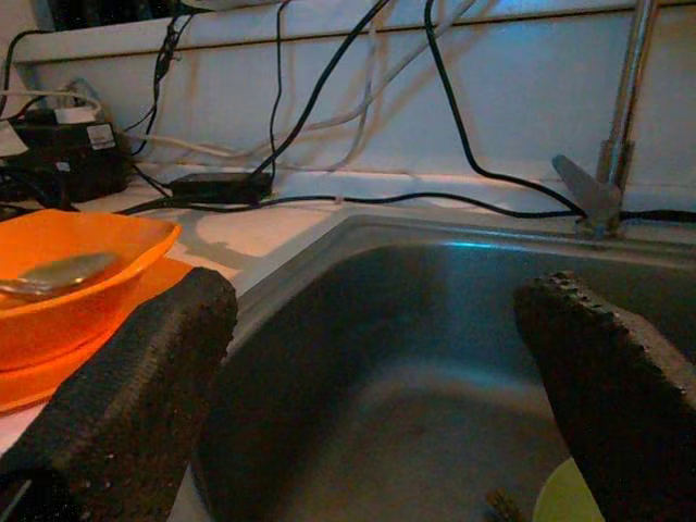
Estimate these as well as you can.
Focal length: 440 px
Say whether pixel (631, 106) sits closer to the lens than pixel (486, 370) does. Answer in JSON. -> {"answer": true}
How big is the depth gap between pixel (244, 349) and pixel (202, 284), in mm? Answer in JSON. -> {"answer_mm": 211}
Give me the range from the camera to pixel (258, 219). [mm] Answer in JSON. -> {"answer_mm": 524}
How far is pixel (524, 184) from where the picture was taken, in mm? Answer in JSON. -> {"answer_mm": 449}
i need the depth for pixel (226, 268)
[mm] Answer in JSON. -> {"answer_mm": 401}
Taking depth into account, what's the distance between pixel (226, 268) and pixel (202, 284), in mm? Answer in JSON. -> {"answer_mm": 325}
